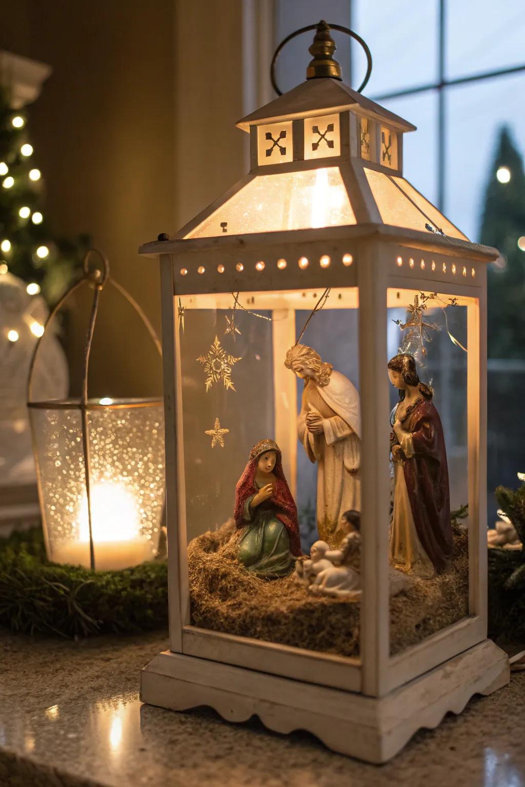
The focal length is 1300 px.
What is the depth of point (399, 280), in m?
0.679
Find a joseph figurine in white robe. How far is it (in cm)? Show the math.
Position in the image: (330, 437)
Edge pixels: (314, 350), (339, 541)
Size in the image = √((339 − 314)² + (541 − 350)²) = 193 px
Real size ≈ 11.3 cm
Distance = focal length × real size / size in the image = 1300 × 11.3 / 193 = 76.1 cm
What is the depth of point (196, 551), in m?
0.755
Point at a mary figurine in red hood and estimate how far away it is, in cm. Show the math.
Position in the image: (266, 514)
Edge pixels: (261, 440), (270, 577)
Size in the image = √((270 − 261)² + (577 − 440)²) = 137 px
Real size ≈ 8.0 cm
Distance = focal length × real size / size in the image = 1300 × 8.0 / 137 = 75.9 cm
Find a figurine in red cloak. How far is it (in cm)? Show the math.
Position in the image: (418, 476)
Edge pixels: (408, 355), (426, 577)
Size in the image = √((426 − 408)² + (577 − 355)²) = 223 px
Real size ≈ 12.8 cm
Distance = focal length × real size / size in the image = 1300 × 12.8 / 223 = 74.6 cm
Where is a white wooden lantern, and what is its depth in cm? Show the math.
Position in the image: (278, 274)
Edge pixels: (311, 81), (333, 747)
Size in the image = √((333 − 311)² + (747 − 81)²) = 666 px
Real size ≈ 36.6 cm
Distance = focal length × real size / size in the image = 1300 × 36.6 / 666 = 71.4 cm
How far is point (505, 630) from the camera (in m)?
0.818
